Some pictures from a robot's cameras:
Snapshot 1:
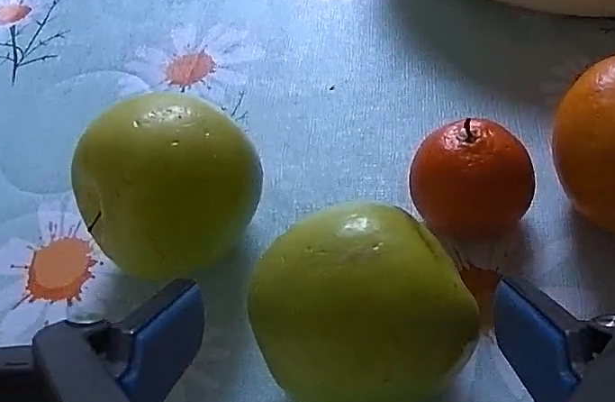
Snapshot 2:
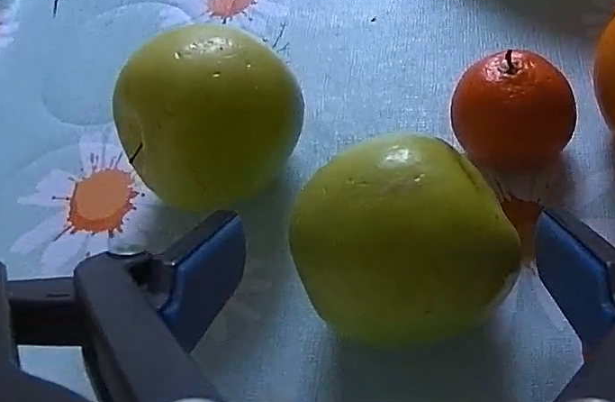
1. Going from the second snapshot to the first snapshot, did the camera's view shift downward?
no
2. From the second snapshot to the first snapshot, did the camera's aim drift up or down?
up
